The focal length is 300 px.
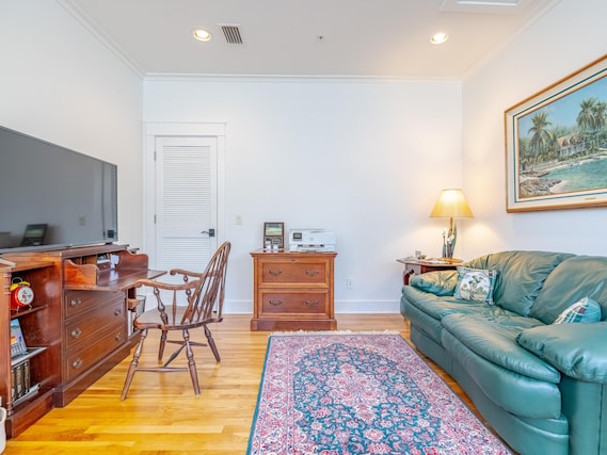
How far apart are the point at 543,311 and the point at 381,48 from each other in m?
2.57

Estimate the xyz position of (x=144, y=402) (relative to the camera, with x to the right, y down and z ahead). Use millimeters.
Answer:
(-942, 1040, 1818)

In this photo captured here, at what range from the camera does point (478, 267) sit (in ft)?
8.24

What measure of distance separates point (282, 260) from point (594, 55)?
8.98ft

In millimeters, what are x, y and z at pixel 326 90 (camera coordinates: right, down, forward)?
(275, -1592, 3504)

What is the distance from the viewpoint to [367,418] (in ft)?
5.24

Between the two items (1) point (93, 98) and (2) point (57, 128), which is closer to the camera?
(2) point (57, 128)

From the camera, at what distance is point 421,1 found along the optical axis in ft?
7.46

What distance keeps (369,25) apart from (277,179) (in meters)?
1.73

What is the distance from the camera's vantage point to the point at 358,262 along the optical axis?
355 cm

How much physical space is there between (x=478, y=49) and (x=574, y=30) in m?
0.94

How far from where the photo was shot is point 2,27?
1855mm

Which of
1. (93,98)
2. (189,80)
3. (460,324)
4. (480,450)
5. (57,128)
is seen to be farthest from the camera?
(189,80)

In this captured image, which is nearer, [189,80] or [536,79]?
[536,79]

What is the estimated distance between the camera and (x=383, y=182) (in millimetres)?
3530

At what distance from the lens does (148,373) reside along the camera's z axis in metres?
2.17

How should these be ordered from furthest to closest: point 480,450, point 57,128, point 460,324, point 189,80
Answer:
1. point 189,80
2. point 57,128
3. point 460,324
4. point 480,450

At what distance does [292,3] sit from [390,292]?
2.98 meters

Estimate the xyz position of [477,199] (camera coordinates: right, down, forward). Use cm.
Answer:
(187, -30, 323)

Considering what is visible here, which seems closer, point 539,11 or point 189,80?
point 539,11

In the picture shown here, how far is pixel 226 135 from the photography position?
11.4 feet

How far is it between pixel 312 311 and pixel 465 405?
1.54 meters

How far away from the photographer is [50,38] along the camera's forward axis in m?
2.21
